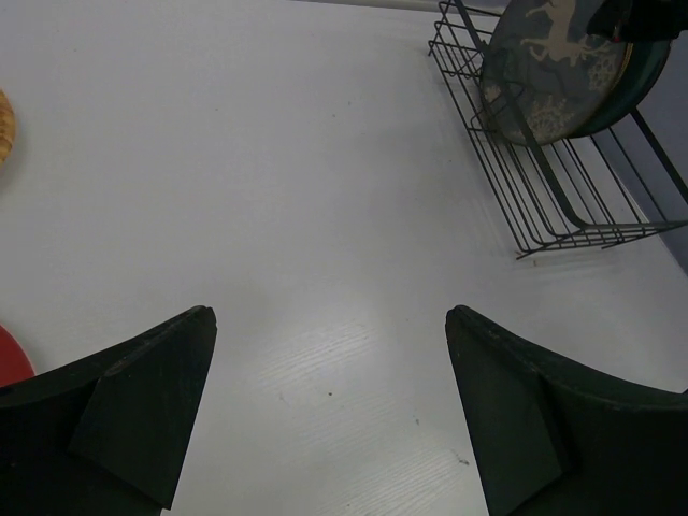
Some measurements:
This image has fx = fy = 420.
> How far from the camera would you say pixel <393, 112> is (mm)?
Roughly 567 millimetres.
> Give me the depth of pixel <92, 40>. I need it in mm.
Close to 441 millimetres.
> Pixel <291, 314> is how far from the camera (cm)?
39.0 centimetres or so.
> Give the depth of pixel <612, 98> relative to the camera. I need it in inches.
It's 21.4 inches away.
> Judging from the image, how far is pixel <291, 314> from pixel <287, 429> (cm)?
About 10.0 centimetres apart.
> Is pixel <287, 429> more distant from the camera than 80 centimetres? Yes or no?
No.
